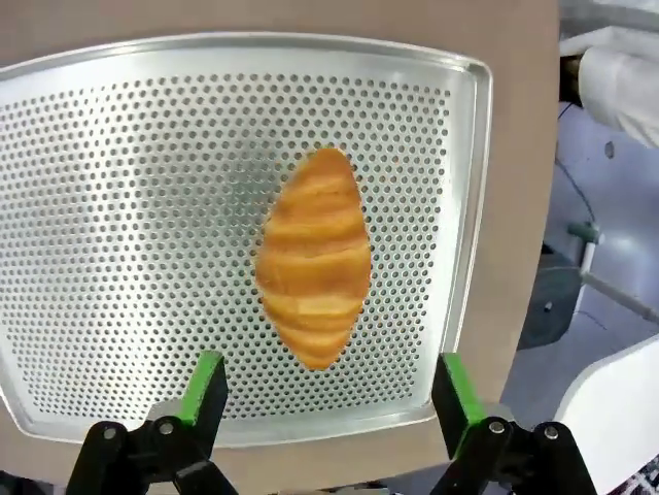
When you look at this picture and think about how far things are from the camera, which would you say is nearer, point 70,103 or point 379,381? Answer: Point 70,103
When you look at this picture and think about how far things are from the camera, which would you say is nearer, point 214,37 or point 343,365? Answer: Point 214,37
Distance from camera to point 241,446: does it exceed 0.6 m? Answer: No
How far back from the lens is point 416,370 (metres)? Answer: 0.306 m
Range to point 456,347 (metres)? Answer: 0.295 m
